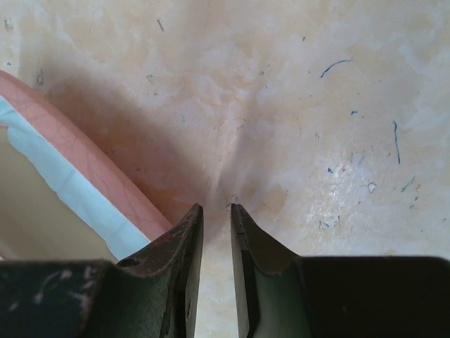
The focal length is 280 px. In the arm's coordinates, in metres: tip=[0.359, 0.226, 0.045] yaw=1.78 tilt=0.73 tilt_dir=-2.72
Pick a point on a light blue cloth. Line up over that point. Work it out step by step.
Light blue cloth: at (124, 239)
Where the gripper would land: (226, 195)
Error right in the picture ~ -0.068 m
Error up in the picture ~ -0.031 m
Picture right, in the arm's axes = (cos(yaw), sin(yaw)) = (cos(1.78), sin(1.78)) = (-0.208, 0.978)
Picture up, in the arm's axes = (-sin(yaw), cos(yaw)) = (-0.978, -0.208)
Move = error right * picture right + error up * picture up = -0.068 * (-0.208, 0.978) + (-0.031) * (-0.978, -0.208) = (0.044, -0.060) m
Goal = tip + move = (0.359, 0.226) + (0.044, -0.060) = (0.403, 0.166) m
Length of the move = sqrt(0.044**2 + (-0.060)**2) = 0.074 m
Lined up before the move (within 0.02 m)? 0.074 >= 0.02, so no
